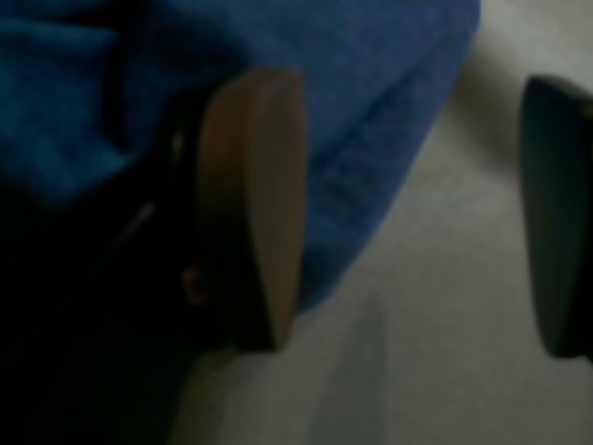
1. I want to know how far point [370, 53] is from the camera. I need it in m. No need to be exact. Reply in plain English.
In this image, the depth of point [370, 53] is roughly 0.14 m.
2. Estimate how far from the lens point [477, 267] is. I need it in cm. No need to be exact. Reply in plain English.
Point [477, 267] lies at roughly 18 cm from the camera.
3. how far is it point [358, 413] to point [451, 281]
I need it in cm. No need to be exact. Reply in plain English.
The 3D distance between point [358, 413] and point [451, 281] comes to 4 cm.
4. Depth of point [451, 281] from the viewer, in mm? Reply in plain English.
The distance between the lens and point [451, 281] is 182 mm.
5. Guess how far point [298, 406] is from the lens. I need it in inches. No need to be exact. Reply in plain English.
Point [298, 406] appears at a camera distance of 7 in.
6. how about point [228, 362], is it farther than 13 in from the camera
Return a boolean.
false
